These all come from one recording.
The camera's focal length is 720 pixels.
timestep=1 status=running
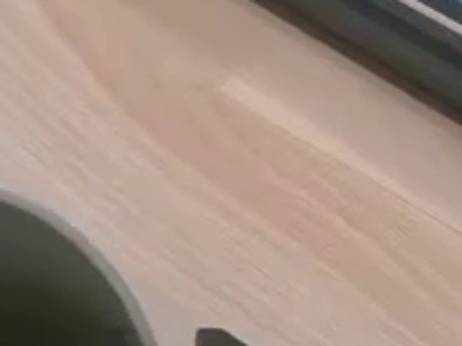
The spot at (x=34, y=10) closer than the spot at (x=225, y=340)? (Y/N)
N.
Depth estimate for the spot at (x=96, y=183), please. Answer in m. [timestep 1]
0.247
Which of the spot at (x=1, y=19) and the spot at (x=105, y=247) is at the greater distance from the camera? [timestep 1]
spot at (x=1, y=19)
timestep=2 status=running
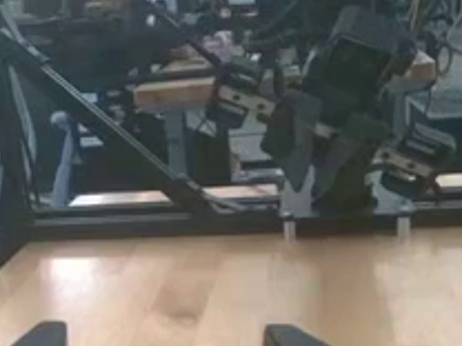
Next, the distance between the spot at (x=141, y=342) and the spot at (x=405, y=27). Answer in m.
0.315
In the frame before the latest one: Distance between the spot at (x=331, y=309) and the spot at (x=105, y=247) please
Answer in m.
0.075
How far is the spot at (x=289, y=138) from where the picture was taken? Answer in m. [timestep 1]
0.255
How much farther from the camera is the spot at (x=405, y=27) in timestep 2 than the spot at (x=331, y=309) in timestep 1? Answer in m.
0.375
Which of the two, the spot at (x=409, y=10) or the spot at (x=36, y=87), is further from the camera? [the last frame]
spot at (x=36, y=87)
